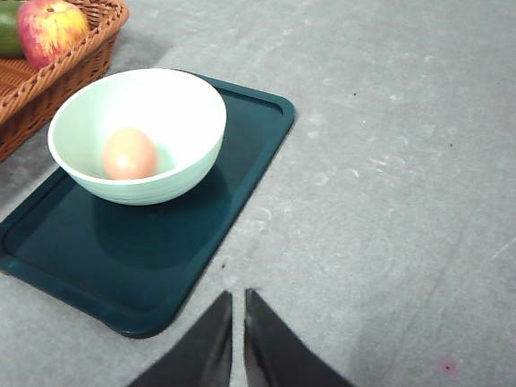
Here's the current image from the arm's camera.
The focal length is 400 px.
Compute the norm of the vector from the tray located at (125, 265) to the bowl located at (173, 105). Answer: 14.0 cm
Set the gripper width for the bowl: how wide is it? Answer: 12.3 cm
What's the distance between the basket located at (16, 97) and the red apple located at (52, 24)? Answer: 9.4 cm
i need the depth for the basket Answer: 33.2 cm
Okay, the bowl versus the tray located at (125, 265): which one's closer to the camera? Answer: the tray
